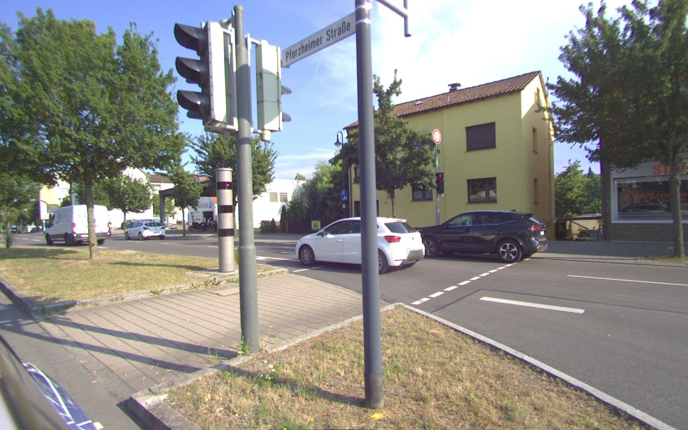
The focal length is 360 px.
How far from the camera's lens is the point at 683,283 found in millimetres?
7300

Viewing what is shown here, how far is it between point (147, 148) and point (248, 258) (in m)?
4.95

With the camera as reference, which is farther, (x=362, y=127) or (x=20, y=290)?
(x=20, y=290)

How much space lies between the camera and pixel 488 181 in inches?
731

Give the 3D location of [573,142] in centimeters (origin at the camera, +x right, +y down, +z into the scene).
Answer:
(797, -236, 1215)

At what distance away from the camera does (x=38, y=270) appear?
1029 centimetres

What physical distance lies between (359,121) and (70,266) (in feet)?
39.8

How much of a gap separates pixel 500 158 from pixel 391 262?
11998 millimetres

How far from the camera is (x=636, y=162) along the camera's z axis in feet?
39.4

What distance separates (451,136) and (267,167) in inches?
520

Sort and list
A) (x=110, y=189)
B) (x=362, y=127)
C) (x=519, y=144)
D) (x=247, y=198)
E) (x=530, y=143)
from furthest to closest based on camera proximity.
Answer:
(x=110, y=189) → (x=530, y=143) → (x=519, y=144) → (x=247, y=198) → (x=362, y=127)

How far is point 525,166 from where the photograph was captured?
1777 centimetres

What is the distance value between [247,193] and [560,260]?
36.7 ft

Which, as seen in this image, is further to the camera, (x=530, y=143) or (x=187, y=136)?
(x=530, y=143)

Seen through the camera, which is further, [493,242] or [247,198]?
[493,242]

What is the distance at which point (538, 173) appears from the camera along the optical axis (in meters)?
20.2

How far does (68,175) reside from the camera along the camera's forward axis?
11.9 metres

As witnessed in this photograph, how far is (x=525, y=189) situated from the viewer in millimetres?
17545

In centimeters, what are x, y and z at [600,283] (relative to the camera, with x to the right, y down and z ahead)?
(544, 141, 741)

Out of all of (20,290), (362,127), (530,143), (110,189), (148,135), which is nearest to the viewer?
(362,127)

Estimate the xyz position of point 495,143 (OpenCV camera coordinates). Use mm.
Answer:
(7930, -3472, 18087)

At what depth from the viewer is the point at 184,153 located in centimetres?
1296

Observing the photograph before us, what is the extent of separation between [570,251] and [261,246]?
567 inches
